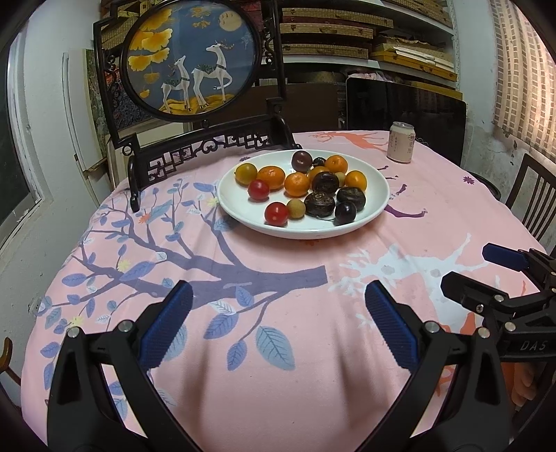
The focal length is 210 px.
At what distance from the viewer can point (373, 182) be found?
12.46 inches

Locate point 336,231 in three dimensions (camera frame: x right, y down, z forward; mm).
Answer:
(61, 11, 217)

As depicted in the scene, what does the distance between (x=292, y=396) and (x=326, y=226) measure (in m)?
0.194

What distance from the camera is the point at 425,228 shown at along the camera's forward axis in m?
0.253

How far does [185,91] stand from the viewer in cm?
34.6

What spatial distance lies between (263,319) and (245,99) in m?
1.150

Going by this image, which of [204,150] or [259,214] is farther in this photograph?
[204,150]

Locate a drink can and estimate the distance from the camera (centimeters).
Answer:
[400,142], 40.5 centimeters

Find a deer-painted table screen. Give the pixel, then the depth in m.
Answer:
(191,59), 0.313 m

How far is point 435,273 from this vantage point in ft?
0.632

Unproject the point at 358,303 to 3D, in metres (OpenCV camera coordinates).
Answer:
(0.076, 0.078, 0.181)

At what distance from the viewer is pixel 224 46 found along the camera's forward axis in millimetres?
329

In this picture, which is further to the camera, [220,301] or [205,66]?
[205,66]

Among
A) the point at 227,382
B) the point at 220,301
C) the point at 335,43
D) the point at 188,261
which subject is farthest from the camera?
the point at 335,43

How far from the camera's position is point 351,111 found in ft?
3.322

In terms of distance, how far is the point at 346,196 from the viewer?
0.894 ft

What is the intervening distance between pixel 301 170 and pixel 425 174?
0.936 feet

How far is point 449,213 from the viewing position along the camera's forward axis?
27.2 cm

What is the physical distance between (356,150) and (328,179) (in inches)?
10.51
